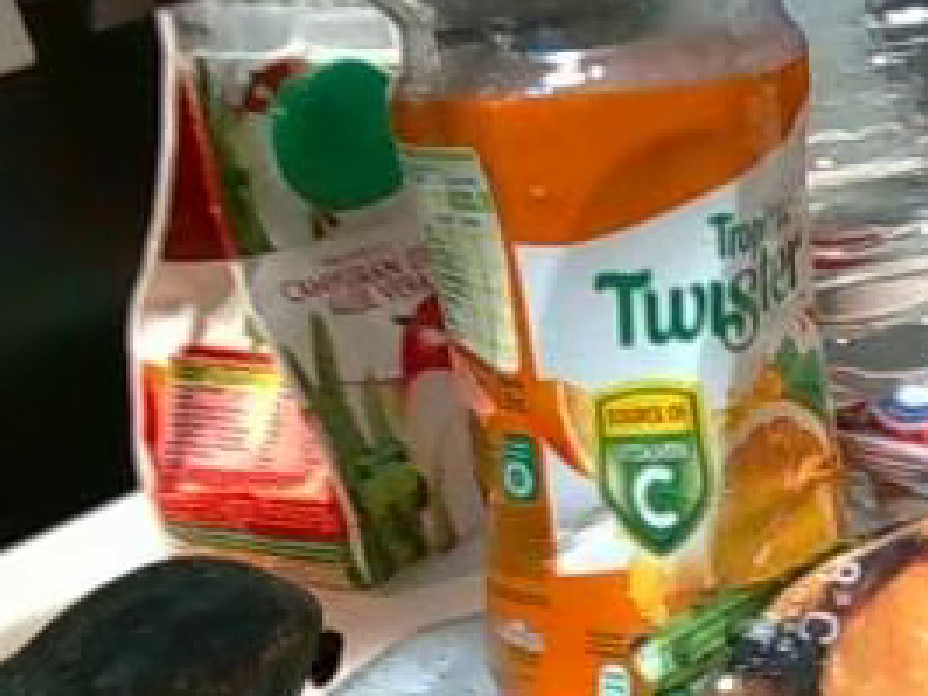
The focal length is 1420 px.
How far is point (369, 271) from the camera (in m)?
0.269
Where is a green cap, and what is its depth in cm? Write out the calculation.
Position in the image: (334, 110)
Edge pixels: (323, 66), (343, 208)
Apparent span = sqrt((343 - 323)^2 + (208 - 66)^2) = 143 px
Physical span ≈ 2.6 cm
Depth = focal length * physical span / apparent span = 1420 * 2.6 / 143 = 25.8 cm
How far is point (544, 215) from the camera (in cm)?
16.8
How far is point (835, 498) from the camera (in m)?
0.192
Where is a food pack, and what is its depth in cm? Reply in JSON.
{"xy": [302, 424], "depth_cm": 27.3}
